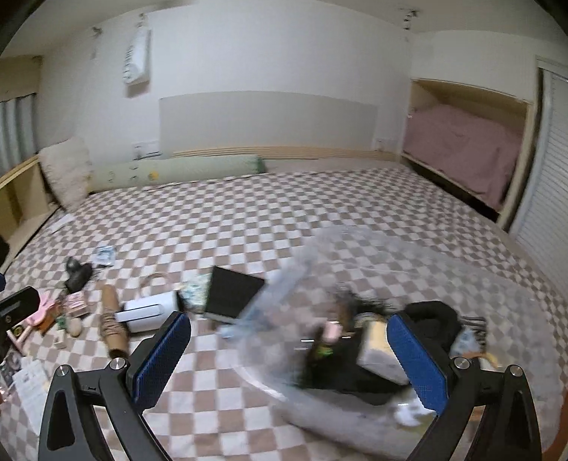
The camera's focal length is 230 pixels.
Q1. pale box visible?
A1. yes

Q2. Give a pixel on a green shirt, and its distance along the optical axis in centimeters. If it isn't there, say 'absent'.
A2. absent

